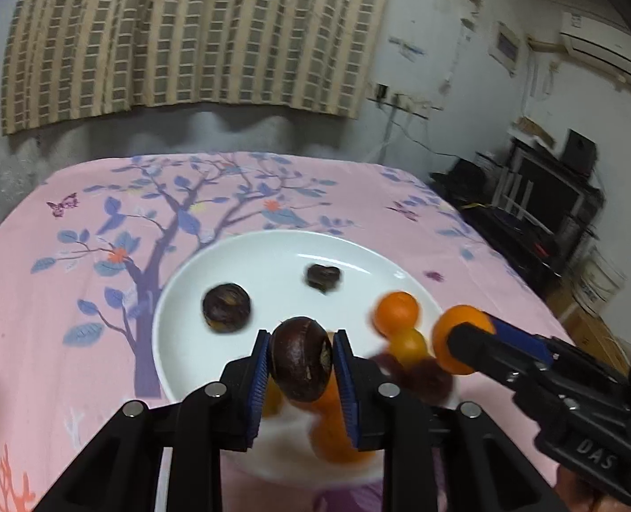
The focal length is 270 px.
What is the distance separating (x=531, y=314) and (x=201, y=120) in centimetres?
107.0

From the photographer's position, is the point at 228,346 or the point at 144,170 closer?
the point at 228,346

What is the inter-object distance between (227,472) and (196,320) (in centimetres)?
12.3

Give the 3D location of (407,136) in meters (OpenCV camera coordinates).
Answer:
(0.425, -0.551, 1.120)

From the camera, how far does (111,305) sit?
20.2 centimetres

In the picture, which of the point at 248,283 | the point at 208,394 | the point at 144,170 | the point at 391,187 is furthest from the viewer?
the point at 391,187

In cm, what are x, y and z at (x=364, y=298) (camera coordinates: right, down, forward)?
(5.1, 4.4, 27.8)

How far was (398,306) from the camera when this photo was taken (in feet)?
0.76

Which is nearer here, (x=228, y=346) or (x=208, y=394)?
(x=208, y=394)

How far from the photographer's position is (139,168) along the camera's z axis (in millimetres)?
427

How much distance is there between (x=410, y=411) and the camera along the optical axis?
0.06 metres

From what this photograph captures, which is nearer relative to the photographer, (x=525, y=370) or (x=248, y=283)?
(x=525, y=370)

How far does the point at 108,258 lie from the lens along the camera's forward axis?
24.4 cm

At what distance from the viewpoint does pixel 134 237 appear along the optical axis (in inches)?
11.02

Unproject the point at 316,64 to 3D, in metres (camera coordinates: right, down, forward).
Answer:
(0.011, -0.612, 0.716)

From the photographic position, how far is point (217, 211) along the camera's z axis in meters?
0.36

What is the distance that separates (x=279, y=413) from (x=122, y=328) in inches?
5.97

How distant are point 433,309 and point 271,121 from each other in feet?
3.01

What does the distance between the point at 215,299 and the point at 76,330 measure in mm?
140

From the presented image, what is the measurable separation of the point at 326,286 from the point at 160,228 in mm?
218

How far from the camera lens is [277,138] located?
97.7 cm

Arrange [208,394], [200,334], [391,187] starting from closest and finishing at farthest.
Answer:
[208,394] → [200,334] → [391,187]

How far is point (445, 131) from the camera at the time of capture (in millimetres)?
1150
